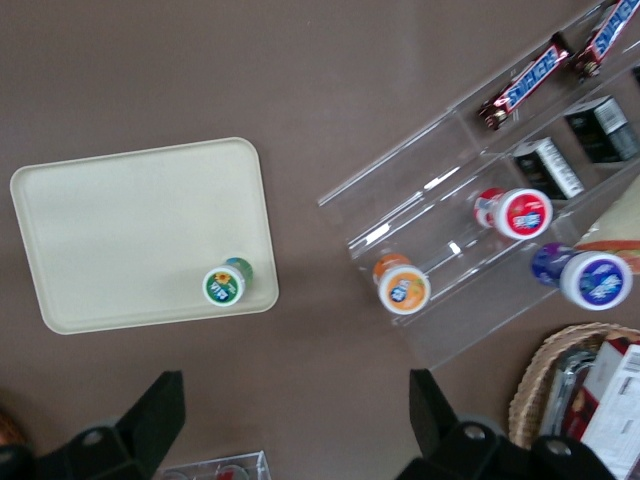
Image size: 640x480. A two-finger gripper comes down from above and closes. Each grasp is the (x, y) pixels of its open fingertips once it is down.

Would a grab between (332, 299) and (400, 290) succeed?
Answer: No

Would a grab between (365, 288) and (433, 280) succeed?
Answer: Yes

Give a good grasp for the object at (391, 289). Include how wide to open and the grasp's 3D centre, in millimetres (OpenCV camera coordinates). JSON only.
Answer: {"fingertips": [[372, 300], [427, 265]], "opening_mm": 76, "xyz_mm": [88, 50, 450]}

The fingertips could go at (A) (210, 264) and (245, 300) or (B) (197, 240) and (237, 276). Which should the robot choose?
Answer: A

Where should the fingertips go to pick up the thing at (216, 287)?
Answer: [[209, 262], [247, 299]]

